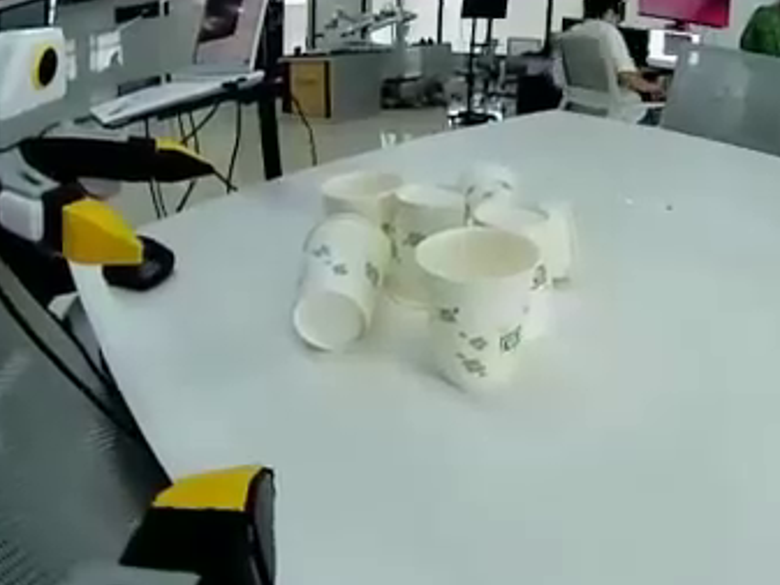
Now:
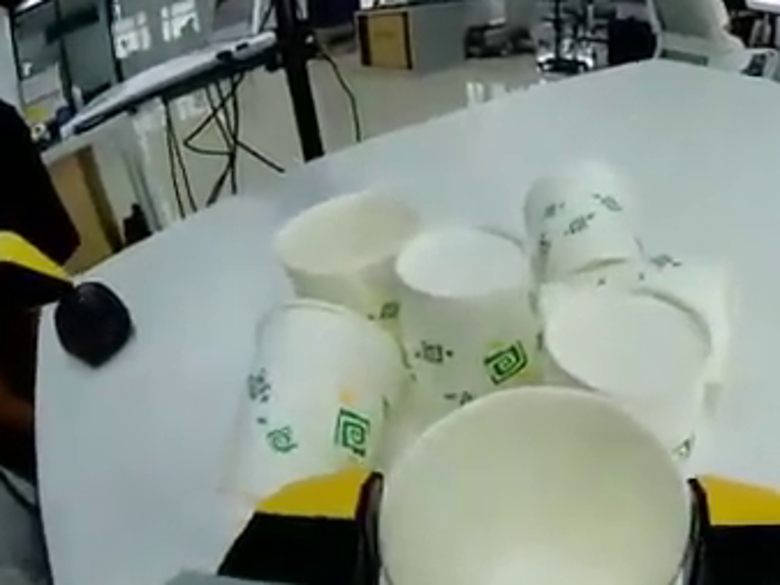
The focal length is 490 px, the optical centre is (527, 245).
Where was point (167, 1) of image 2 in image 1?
[97, 30]
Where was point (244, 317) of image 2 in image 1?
[265, 259]
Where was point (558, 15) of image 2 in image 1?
[471, 69]
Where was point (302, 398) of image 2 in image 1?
[350, 252]
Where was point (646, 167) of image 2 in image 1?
[536, 182]
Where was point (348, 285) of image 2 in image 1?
[369, 207]
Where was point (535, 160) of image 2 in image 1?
[456, 177]
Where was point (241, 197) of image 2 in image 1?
[233, 196]
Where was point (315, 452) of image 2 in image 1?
[358, 276]
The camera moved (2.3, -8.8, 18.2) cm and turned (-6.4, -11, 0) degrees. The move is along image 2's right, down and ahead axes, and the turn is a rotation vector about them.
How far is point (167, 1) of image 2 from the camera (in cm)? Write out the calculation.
In image 1: (97, 30)
Lens distortion: too large to triangulate
Depth ≈ 408.1 cm
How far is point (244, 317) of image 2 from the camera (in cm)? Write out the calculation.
In image 1: (265, 259)
Lens distortion: too large to triangulate
Depth ≈ 29.4 cm
